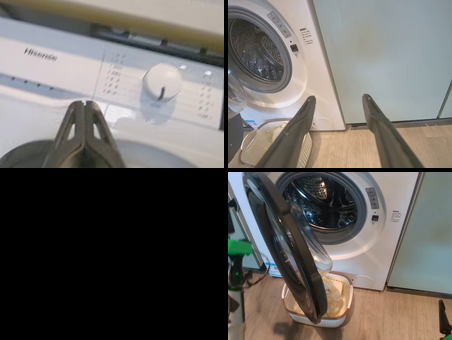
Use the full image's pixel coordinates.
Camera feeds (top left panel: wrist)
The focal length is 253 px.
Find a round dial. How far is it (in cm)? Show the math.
Position in the image: (161, 81)
Edges: (150, 95), (177, 68)
Apparent span = sqrt((177 - 150)**2 + (95 - 68)**2) = 38 px
True span ~ 5.5 cm
Distance = focal length * true span / apparent span = 253 * 5.5 / 38 = 36.6 cm
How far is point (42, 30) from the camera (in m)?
0.393
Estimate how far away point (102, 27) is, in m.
0.401
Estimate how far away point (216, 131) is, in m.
0.352
